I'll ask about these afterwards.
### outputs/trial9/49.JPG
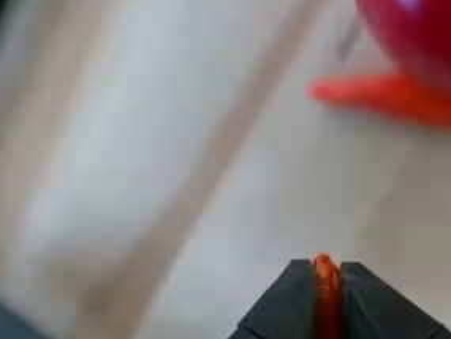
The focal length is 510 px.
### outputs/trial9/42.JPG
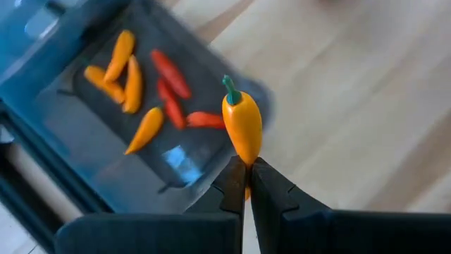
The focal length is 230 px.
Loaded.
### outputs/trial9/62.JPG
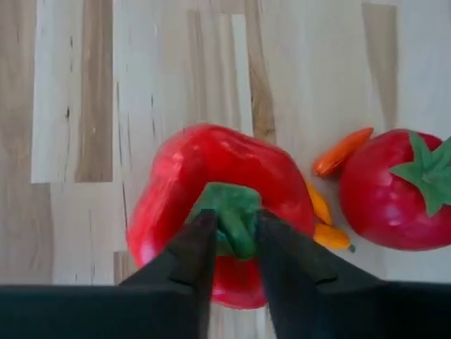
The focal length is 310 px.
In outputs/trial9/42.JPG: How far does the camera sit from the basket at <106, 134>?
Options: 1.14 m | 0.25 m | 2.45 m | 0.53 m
0.25 m

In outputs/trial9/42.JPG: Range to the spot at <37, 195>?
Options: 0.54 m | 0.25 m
0.25 m

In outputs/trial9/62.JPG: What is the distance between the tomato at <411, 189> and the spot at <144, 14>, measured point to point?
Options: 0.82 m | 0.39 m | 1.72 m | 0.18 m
0.18 m

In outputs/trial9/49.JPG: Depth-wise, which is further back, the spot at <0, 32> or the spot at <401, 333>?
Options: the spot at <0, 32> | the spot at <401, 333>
the spot at <0, 32>

